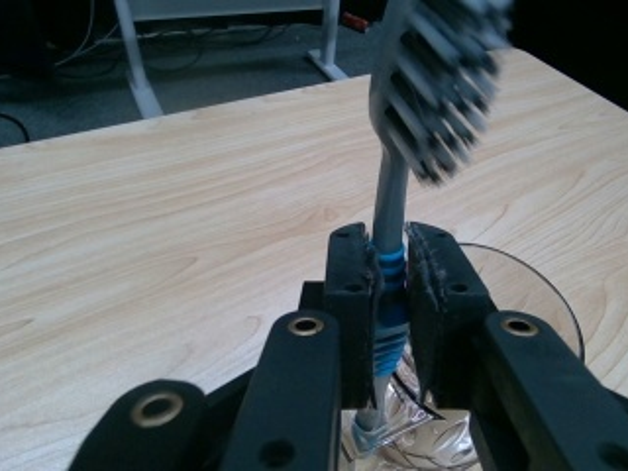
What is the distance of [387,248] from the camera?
0.10 meters

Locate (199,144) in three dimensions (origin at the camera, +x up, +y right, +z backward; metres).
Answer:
(0.080, -0.100, -0.383)

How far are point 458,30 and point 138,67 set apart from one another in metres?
1.73

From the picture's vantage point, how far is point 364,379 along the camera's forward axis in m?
0.08

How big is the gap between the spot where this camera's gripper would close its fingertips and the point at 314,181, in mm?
255

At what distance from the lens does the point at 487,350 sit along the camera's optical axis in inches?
2.70

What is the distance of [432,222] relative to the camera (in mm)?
338

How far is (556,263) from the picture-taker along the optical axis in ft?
1.04

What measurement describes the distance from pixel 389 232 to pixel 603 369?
0.823 feet

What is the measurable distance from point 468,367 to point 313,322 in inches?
1.21

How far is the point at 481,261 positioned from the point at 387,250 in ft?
0.36

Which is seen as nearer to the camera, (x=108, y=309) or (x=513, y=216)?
(x=108, y=309)

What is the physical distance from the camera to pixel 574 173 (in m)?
0.40

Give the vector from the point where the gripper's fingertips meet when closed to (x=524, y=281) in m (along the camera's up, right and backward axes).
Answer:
(-0.013, 0.076, -0.070)

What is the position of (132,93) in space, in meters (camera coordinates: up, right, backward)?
(0.529, -0.671, -1.631)

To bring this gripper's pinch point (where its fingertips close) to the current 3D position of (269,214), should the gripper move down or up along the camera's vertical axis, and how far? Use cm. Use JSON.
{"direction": "up", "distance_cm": 2.3}

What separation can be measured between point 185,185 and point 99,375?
15.8 centimetres

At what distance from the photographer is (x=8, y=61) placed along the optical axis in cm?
151.2

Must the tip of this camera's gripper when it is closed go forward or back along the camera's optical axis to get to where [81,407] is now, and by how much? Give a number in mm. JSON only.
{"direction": "forward", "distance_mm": 116}

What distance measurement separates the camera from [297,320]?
0.07 meters

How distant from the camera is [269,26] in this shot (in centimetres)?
214.8

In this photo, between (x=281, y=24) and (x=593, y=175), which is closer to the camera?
(x=593, y=175)

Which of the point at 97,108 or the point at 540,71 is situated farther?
the point at 97,108

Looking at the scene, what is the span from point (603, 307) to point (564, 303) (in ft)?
0.54

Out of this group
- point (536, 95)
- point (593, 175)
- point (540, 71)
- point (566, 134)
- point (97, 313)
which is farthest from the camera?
point (540, 71)

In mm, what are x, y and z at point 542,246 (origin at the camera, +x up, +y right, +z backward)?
(-9, 184, -329)

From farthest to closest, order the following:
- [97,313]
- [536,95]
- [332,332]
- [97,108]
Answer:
[97,108] → [536,95] → [97,313] → [332,332]
